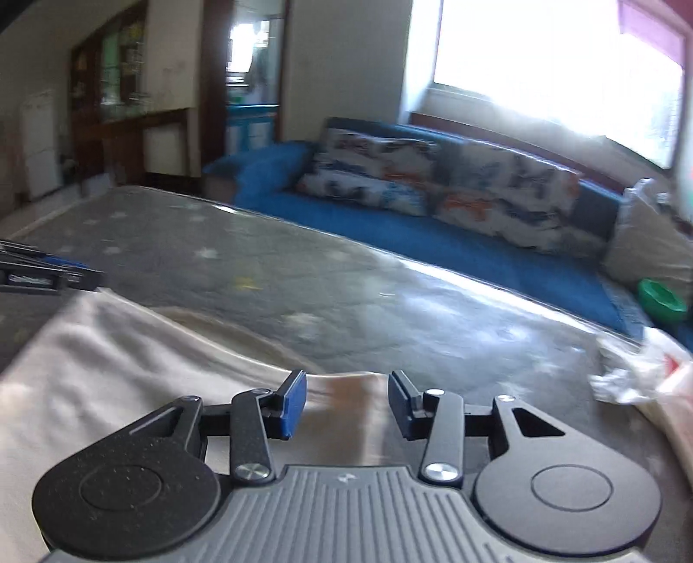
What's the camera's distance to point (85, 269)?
Approximately 19.5 cm.
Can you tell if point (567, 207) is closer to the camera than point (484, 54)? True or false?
true
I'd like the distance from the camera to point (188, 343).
That's 22.1 cm.
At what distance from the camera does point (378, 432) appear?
Close to 17.8 cm.
